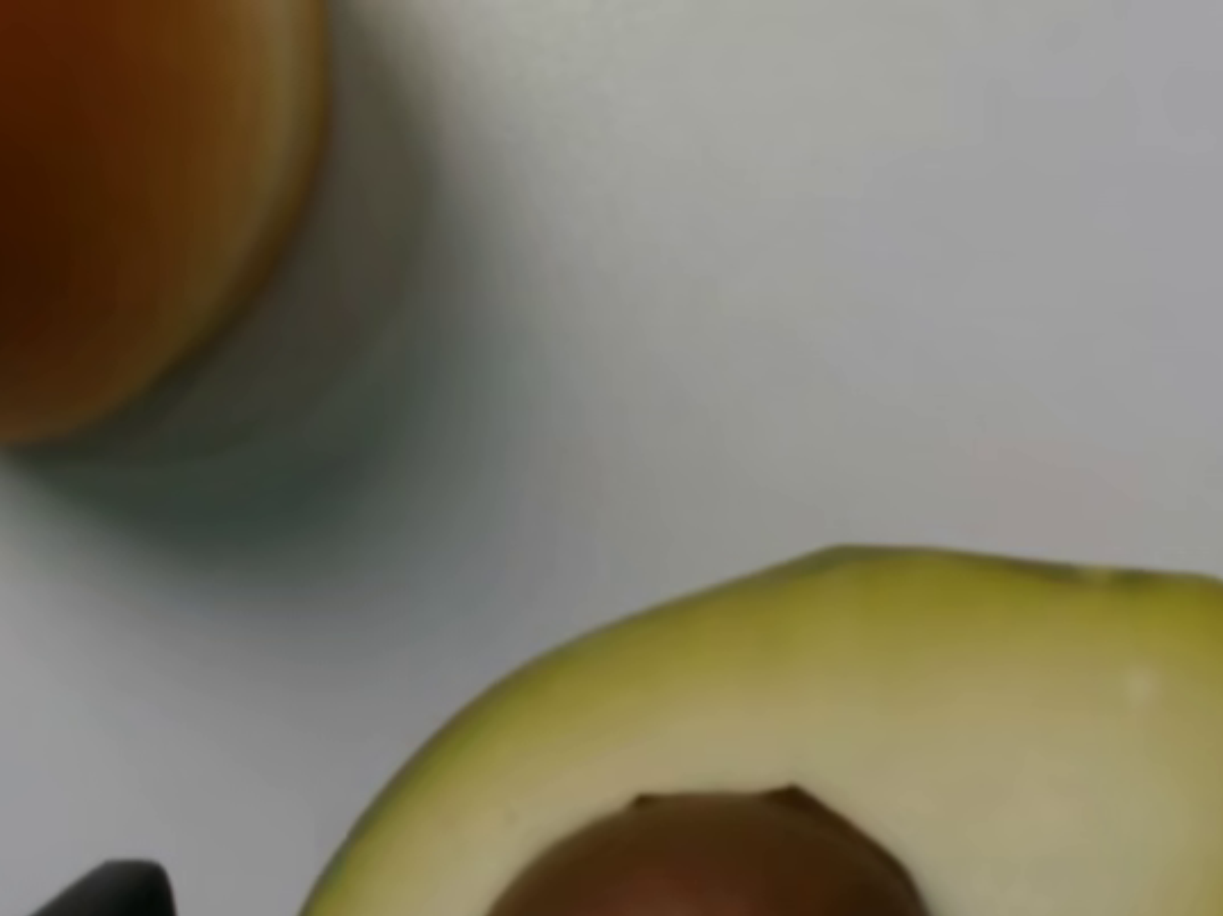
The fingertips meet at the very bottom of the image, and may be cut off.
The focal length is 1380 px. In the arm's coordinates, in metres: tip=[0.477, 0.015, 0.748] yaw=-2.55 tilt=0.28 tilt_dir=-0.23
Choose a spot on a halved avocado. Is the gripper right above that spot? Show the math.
Halved avocado: at (825, 821)
Where the gripper would land: (676, 895)
Offset right in the image ≈ 0.013 m
Offset up in the image ≈ 0.013 m
Image right, in the arm's axes = (cos(yaw), sin(yaw)) = (cos(-2.55), sin(-2.55)) = (-0.830, -0.558)
Image up, in the arm's axes = (-sin(yaw), cos(yaw)) = (0.558, -0.830)
Move = offset right × image right + offset up × image up = 0.013 × (-0.830, -0.558) + 0.013 × (0.558, -0.830) = (-0.004, -0.018) m
New position = tip + move = (0.477, 0.015) + (-0.004, -0.018) = (0.473, -0.003) m
Length of the move = √((-0.004)² + (-0.018)²) = 0.018 m
Lined up (within 0.02 m)? 0.018 < 0.02, so yes
